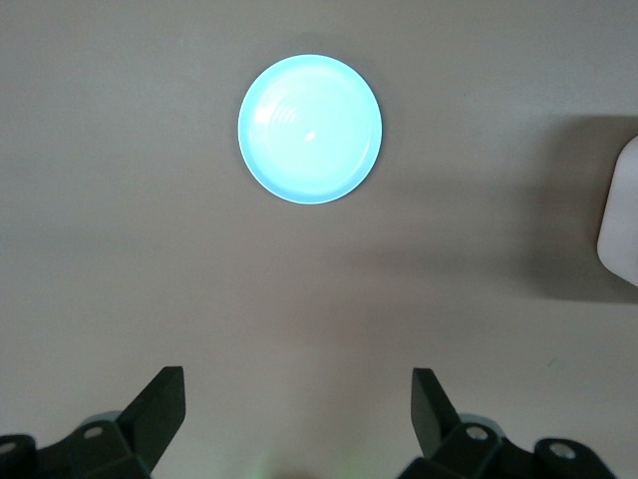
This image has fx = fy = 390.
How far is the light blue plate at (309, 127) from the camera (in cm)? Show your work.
Real size ≈ 18.7 cm
Edges: (310, 55), (310, 204)
Size in the image = 204 − 55 = 149 px
Depth = focal length × real size / size in the image = 390 × 18.7 / 149 = 48.9 cm
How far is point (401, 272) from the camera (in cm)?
56.3
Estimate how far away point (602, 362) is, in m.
0.59
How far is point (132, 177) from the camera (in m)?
0.54
